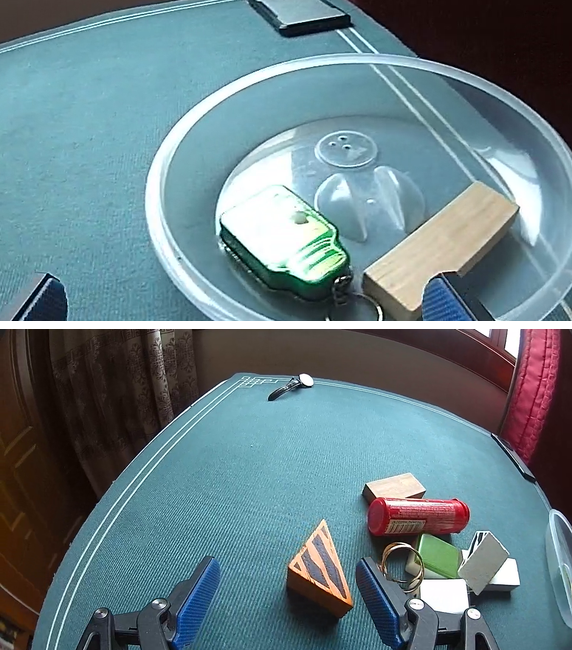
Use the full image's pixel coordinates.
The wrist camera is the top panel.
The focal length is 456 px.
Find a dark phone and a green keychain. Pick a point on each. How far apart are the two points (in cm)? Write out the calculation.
Dark phone: at (297, 11), depth ≈ 46.3 cm
Green keychain: at (284, 244), depth ≈ 19.9 cm
Difference across the image ≈ 18.9 cm
Depth difference = 46.3 - 19.9 = 26.4 cm
Distance = √(difference across the image² + depth difference²) = √(18.9² + 26.4²) = 32.5 cm
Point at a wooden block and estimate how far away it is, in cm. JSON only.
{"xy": [439, 253], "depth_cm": 18.8}
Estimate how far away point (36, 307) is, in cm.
9.4
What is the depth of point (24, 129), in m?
0.346
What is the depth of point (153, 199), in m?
0.213
